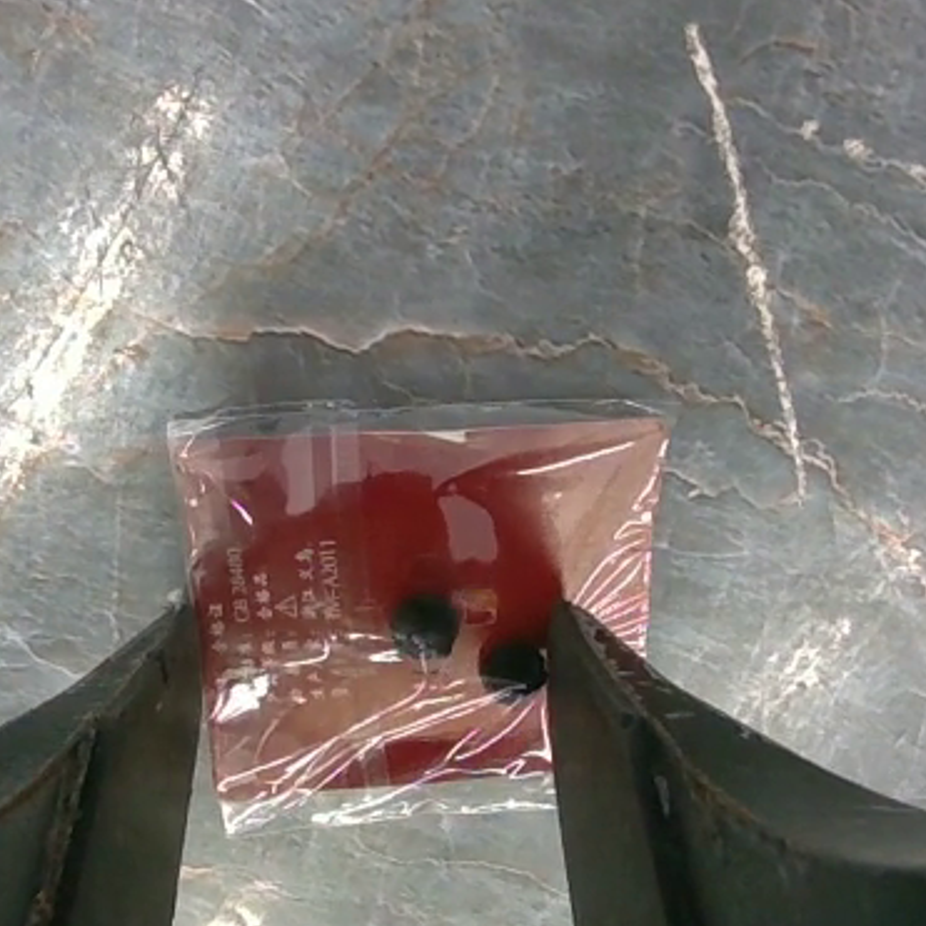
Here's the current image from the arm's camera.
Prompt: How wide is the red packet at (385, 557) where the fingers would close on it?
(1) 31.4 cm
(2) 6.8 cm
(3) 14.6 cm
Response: 2

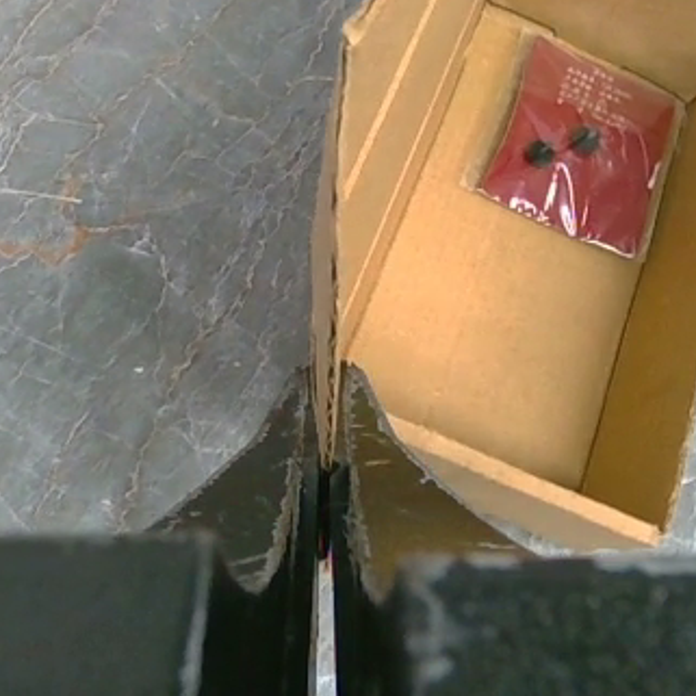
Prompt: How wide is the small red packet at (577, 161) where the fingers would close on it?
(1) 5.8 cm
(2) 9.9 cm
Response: 1

